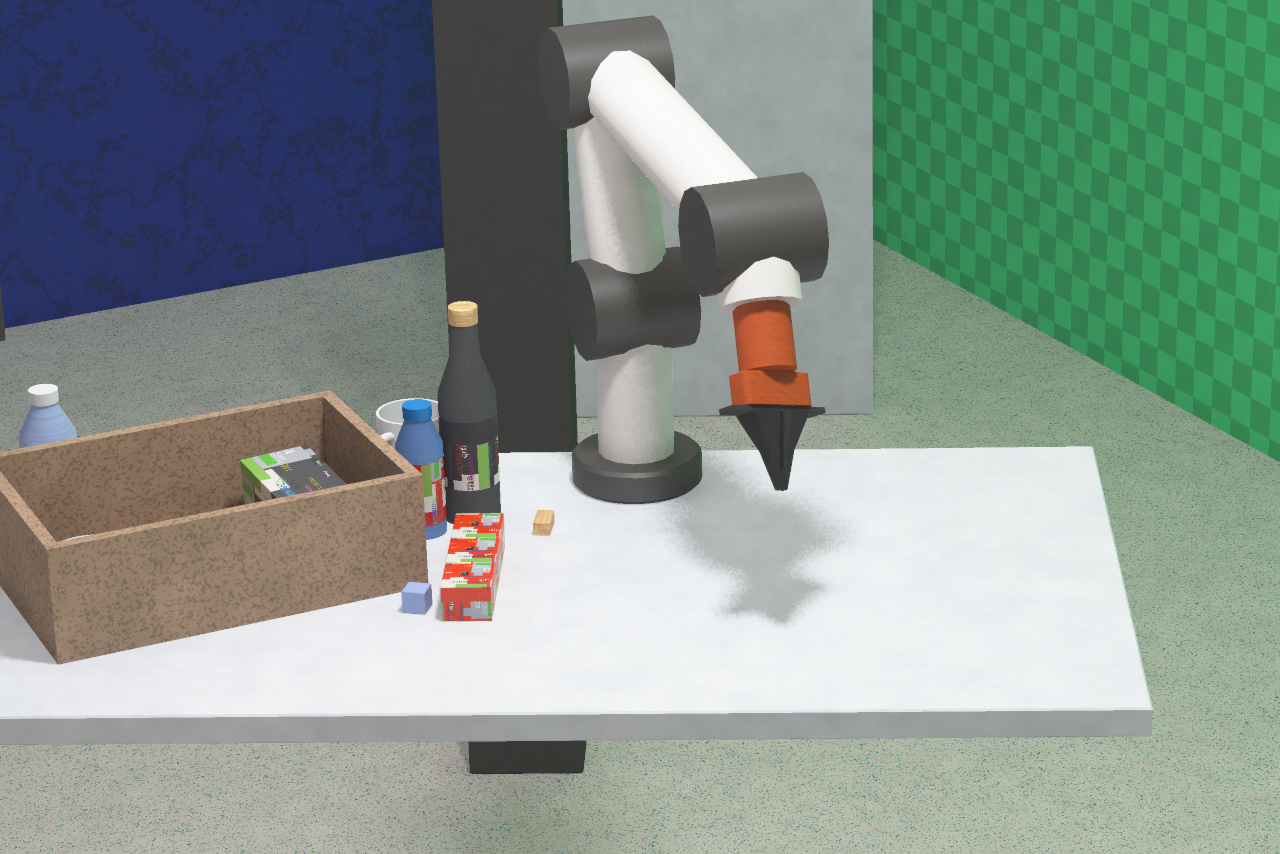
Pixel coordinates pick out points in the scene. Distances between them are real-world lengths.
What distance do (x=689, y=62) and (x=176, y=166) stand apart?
1325mm

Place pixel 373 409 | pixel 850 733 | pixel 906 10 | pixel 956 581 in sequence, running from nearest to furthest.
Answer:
pixel 850 733
pixel 956 581
pixel 373 409
pixel 906 10

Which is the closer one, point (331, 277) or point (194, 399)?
point (194, 399)

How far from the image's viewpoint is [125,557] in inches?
131.47

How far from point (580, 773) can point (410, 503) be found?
1766 millimetres

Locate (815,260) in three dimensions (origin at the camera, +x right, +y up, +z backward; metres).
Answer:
(0.166, 0.157, -3.323)

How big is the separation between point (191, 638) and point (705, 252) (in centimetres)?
62.3

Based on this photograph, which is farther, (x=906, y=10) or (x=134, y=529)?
(x=906, y=10)

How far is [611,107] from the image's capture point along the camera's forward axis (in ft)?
11.575

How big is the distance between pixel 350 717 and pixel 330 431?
1.620 ft

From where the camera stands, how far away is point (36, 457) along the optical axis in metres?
3.536

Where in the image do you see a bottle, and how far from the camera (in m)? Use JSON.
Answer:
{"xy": [426, 460], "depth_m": 3.567}

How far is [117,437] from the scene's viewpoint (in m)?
3.567

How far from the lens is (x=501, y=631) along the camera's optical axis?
11.123ft

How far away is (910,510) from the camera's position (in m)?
3.638

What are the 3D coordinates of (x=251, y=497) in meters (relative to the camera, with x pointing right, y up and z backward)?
(-0.397, -0.072, -3.594)

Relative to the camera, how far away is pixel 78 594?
10.929ft

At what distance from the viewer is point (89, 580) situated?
3331 mm
